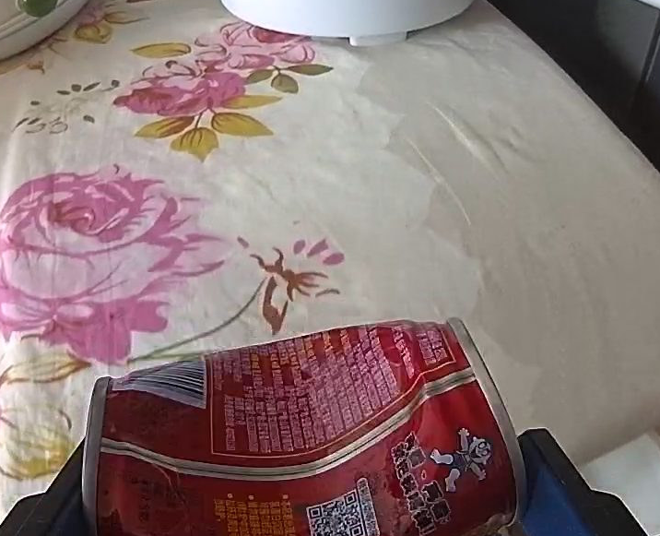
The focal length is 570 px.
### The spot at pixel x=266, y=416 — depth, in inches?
4.1

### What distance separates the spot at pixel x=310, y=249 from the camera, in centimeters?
27.9

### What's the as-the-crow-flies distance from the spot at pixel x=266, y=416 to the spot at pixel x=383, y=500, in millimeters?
27

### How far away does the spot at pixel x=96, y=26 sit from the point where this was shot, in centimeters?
44.5

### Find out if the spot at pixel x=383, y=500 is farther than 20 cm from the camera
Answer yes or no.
no

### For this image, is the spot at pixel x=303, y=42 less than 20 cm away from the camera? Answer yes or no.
no

